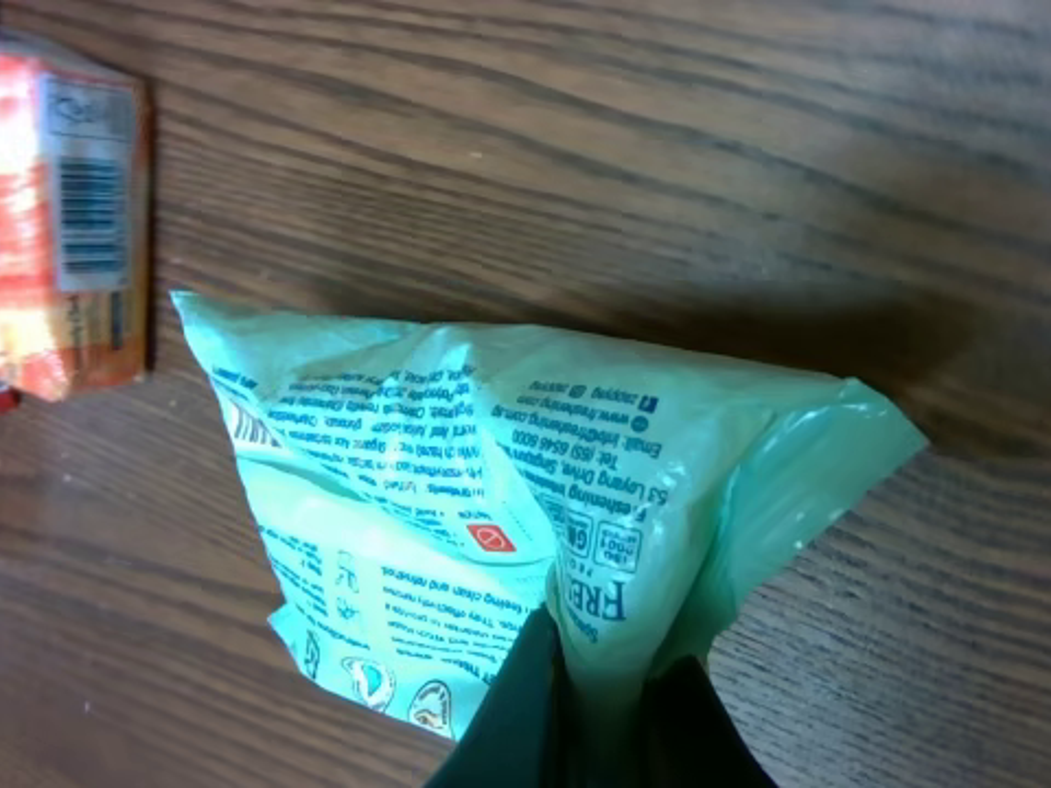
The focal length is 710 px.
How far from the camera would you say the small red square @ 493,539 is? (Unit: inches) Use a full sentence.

The small red square @ 493,539 has a depth from the camera of 4.1 in.

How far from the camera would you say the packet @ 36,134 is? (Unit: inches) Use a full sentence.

The packet @ 36,134 has a depth from the camera of 5.6 in.

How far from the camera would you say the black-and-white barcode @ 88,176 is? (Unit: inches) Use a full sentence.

The black-and-white barcode @ 88,176 has a depth from the camera of 6.0 in.

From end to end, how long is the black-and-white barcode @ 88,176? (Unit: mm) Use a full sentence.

The span of the black-and-white barcode @ 88,176 along its longest direction is 25 mm.

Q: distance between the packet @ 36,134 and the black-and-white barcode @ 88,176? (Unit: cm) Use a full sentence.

The Euclidean distance from the packet @ 36,134 to the black-and-white barcode @ 88,176 measures 1.2 cm.

